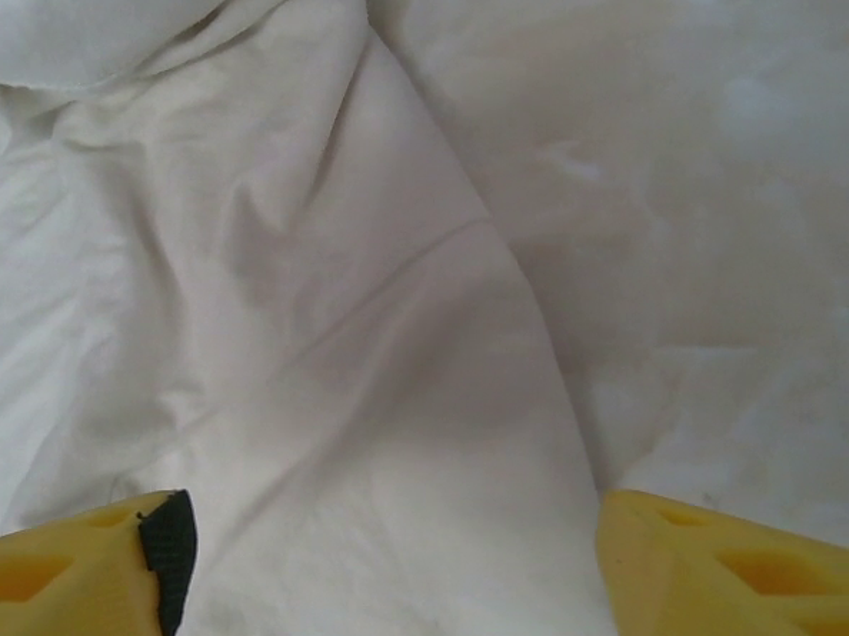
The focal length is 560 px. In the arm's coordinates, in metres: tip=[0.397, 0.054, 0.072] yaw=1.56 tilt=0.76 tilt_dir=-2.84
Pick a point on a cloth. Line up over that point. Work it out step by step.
Cloth: at (392, 386)
Where the gripper would land: (459, 494)
Gap right in the image ~ -0.017 m
Gap up in the image ~ 0.029 m
Image right, in the arm's axes = (cos(yaw), sin(yaw)) = (cos(1.56), sin(1.56)) = (0.011, 1.000)
Image up, in the arm's axes = (-sin(yaw), cos(yaw)) = (-1.000, 0.011)
Move = gap right * image right + gap up * image up = -0.017 * (0.011, 1.000) + 0.029 * (-1.000, 0.011) = (-0.029, -0.017) m
Goal = tip + move = (0.397, 0.054) + (-0.029, -0.017) = (0.368, 0.037) m
Length of the move = sqrt((-0.029)**2 + (-0.017)**2) = 0.034 m
Lined up before moving (within 0.02 m)? 0.034 >= 0.02, so no
